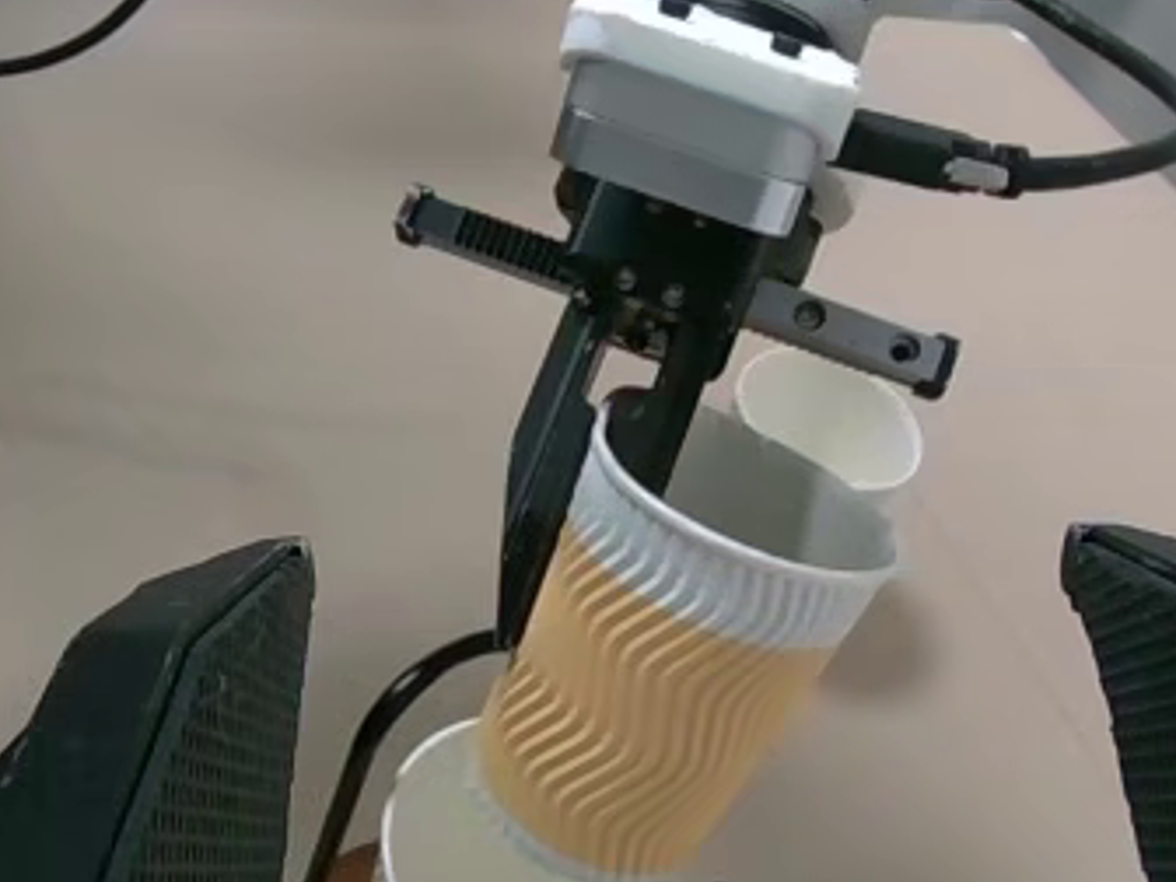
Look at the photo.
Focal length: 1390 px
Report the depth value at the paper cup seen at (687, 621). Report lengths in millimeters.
Depth: 257 millimeters.
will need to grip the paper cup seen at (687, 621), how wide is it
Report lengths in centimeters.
About 5.7 centimeters, judging by the image.
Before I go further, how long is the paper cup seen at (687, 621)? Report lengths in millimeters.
It comes to about 102 millimeters.
